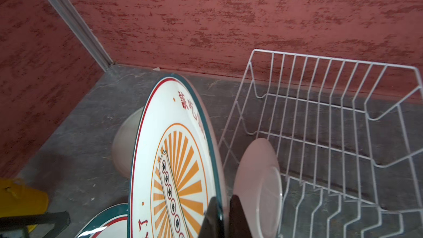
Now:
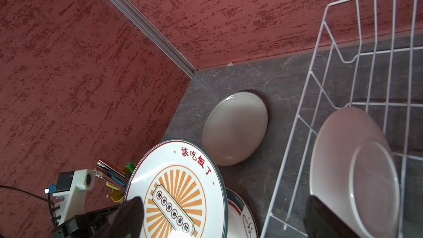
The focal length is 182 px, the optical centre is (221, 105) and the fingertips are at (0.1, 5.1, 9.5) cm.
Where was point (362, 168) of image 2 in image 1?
[264, 187]
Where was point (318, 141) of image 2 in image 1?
[242, 166]
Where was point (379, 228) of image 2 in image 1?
[269, 233]
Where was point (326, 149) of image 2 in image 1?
[246, 172]
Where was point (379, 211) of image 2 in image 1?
[270, 220]
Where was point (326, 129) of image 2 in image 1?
[248, 156]
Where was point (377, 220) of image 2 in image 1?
[269, 226]
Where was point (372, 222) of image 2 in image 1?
[266, 228]
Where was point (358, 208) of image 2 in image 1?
[260, 219]
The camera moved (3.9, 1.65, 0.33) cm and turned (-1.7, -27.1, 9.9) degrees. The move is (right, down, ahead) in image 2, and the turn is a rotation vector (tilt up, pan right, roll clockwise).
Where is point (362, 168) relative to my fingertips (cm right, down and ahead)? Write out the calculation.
In image 1: (264, 187)
Lens distortion: small
Without the rotation = (264, 187) rotated by (1.7, 27.1, -9.9) degrees = (393, 184)
Disparity in x = 393 - 362 = 31 px
Pixels from centre = 393 - 221 = 172 px
Depth = (focal length × move right - pixels from centre × move ahead) / disparity = (182 × 3.9 - 172 × 0.33) / 31 = (709.8 - 56.76) / 31 = 653.04 / 31 = 21.1 cm
Right of the camera ≈ 16.4 cm
Down from the camera ≈ 6.8 cm
Offset = (right, down, depth) - fingertips = (16.4, 6.8, 21.1) - (0.1, 5.1, 9.5) = (16.3, 1.7, 11.6) cm
Would the fingertips close on that exact spot? no
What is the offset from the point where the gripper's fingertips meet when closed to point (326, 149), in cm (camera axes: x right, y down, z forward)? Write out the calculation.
In image 1: (246, 172)
Lens distortion: small
Without the rotation = (246, 172) rotated by (1.7, 27.1, -9.9) degrees = (361, 165)
Disparity in x = 361 - 326 = 35 px
Pixels from centre = 361 - 221 = 140 px
Depth = (focal length × move right - pixels from centre × move ahead) / disparity = (182 × 3.9 - 140 × 0.33) / 35 = (709.8 - 46.2) / 35 = 663.6 / 35 = 19.0 cm
Right of the camera ≈ 11.0 cm
Down from the camera ≈ 4.3 cm
Offset = (right, down, depth) - fingertips = (11.0, 4.3, 19.0) - (0.1, 5.1, 9.5) = (10.9, -0.8, 9.5) cm
Would the fingertips close on that exact spot? no
